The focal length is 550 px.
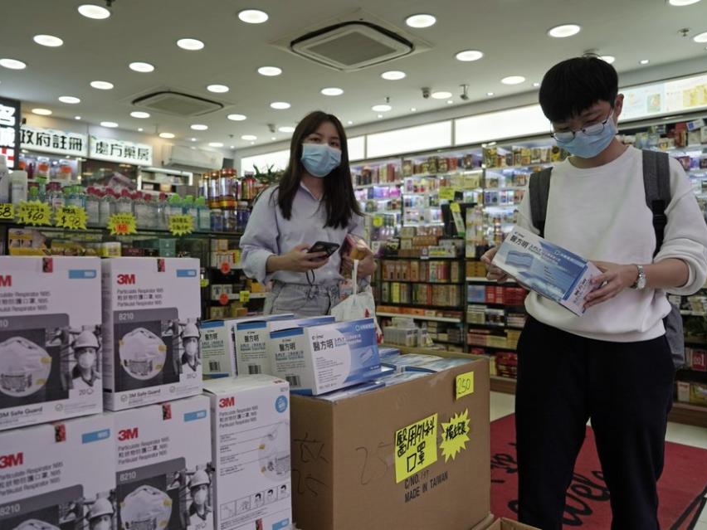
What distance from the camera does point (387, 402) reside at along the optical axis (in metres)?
1.24

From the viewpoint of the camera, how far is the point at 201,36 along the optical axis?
5816 mm

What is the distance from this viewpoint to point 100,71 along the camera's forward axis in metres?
7.03

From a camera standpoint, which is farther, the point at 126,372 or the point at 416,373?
the point at 416,373

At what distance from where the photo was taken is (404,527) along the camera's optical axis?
1.28 meters

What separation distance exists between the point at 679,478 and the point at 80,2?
596 cm

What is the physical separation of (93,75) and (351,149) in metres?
4.69

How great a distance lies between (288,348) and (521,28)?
549 cm

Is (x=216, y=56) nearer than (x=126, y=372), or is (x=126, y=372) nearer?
(x=126, y=372)

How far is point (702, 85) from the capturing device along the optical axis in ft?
21.7

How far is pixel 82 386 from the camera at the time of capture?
887 mm

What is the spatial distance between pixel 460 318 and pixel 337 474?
4859 millimetres

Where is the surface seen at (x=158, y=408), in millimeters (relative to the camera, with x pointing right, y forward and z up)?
(-338, 950, -249)

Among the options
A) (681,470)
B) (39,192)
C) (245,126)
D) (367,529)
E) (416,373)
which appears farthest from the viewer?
(245,126)

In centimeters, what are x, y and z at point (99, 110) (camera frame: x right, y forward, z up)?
(-425, 913, 258)

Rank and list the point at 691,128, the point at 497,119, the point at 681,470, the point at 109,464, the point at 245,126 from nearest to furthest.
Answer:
the point at 109,464
the point at 681,470
the point at 691,128
the point at 497,119
the point at 245,126

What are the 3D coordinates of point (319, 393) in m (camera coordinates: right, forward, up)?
(-0.07, 1.15, -0.27)

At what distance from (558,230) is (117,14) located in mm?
5275

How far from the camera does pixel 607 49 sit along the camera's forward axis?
627 cm

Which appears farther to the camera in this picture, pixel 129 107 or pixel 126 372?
pixel 129 107

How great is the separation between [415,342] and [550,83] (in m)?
2.03

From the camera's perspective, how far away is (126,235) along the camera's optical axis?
2853mm

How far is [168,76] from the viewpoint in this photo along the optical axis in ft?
23.7
